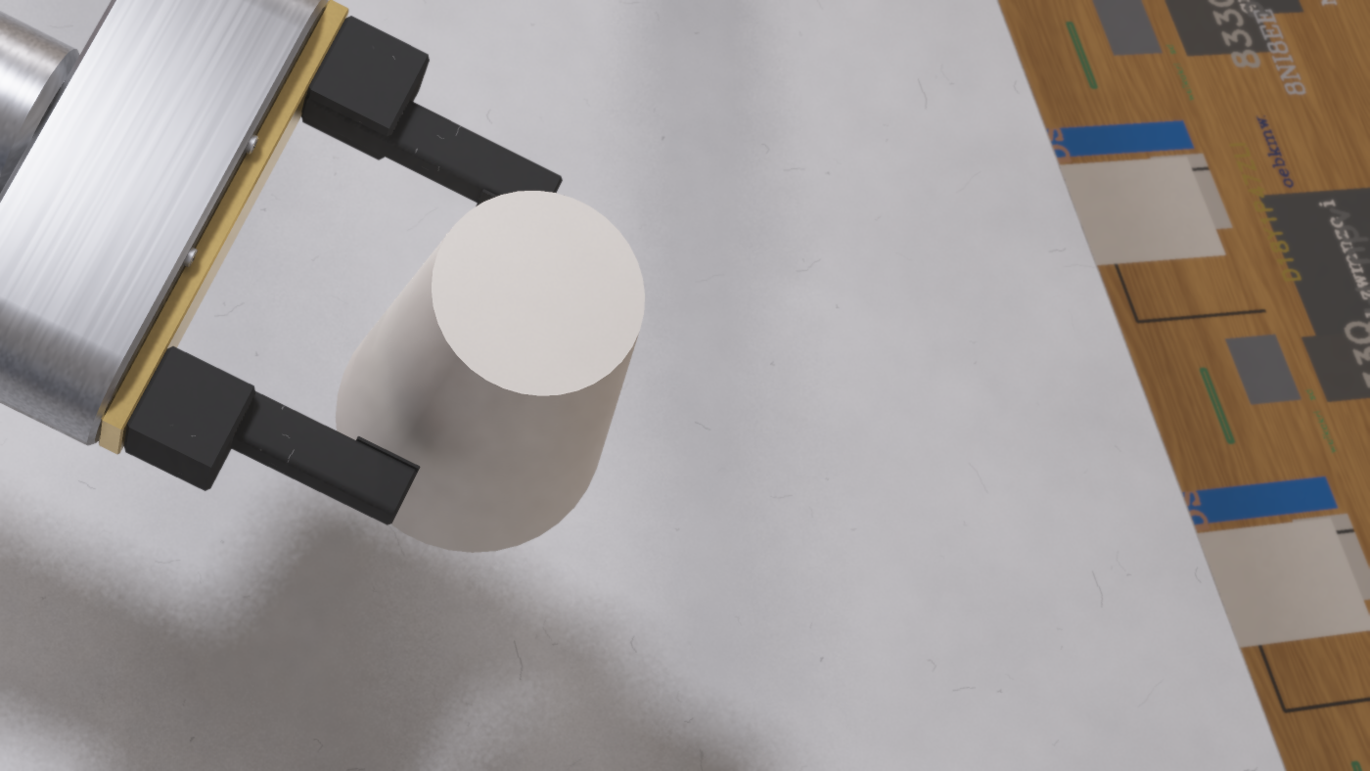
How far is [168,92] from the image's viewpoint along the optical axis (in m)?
0.763

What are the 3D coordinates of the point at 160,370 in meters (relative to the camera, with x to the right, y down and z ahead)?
(-0.128, -0.004, 0.750)

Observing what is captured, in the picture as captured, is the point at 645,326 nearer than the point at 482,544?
No

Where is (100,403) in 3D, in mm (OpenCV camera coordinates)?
(-142, 4, 742)

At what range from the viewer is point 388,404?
774mm

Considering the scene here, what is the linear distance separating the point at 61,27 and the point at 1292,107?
1235mm

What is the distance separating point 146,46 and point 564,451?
0.478ft

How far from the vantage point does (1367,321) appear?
204.8 cm

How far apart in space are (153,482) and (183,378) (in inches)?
9.91

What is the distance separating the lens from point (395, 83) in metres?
0.785

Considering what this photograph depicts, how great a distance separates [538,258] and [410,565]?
0.293 meters

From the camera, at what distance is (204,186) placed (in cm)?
75.8

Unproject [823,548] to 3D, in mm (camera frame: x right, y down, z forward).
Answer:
(48, 56, 1052)

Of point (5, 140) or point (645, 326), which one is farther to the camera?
point (645, 326)

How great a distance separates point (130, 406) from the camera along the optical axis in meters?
0.746

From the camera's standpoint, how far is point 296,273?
1.053 m

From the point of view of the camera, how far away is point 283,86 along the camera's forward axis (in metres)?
0.778

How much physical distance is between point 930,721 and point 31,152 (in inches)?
15.96

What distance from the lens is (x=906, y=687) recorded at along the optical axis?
1.032 meters

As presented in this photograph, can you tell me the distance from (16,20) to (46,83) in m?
0.025

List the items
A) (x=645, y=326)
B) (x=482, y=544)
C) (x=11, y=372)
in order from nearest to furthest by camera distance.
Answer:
(x=11, y=372) < (x=482, y=544) < (x=645, y=326)

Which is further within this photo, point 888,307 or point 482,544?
point 888,307

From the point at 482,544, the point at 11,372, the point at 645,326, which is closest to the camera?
the point at 11,372
